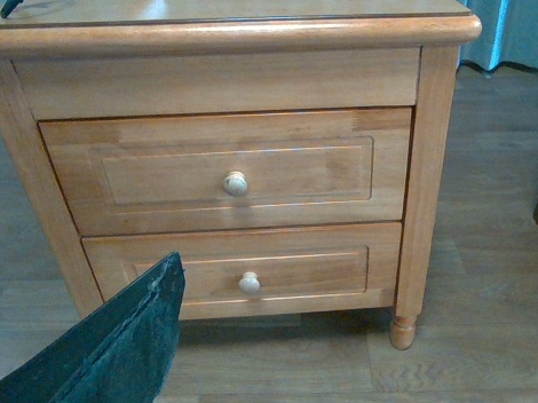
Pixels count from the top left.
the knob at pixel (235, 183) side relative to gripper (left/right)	Left.
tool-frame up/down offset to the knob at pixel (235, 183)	Down by 7.3 inches.
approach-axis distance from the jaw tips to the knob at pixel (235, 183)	12.6 inches.
